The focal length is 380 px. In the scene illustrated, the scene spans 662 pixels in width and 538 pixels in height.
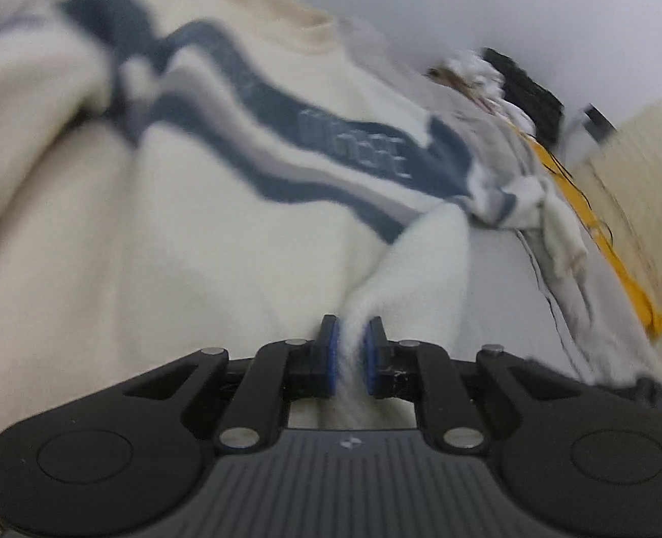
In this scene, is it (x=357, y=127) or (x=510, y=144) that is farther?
(x=510, y=144)

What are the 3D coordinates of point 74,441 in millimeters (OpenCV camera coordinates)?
(-48, 33, 55)

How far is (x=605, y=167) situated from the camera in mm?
927

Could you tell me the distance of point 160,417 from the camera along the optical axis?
0.067m

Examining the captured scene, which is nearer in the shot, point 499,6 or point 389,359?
point 389,359

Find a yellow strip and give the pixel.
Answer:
[607, 243]

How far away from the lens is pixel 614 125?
1071 mm

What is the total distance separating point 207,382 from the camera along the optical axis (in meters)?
0.086

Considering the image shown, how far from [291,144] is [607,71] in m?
1.530

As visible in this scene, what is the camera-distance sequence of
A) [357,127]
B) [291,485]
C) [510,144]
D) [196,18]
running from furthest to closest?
[510,144] → [357,127] → [196,18] → [291,485]

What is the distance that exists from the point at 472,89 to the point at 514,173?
582 mm

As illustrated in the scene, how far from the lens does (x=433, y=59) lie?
121.4cm

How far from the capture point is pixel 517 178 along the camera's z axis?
0.680 m

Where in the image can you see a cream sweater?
(191, 233)

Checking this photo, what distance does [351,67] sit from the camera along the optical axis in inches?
19.38

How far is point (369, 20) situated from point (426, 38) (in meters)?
0.223

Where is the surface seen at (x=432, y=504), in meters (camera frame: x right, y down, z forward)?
(0.014, 0.035, 0.048)

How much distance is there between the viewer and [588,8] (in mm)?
989

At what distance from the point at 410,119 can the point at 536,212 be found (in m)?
0.298
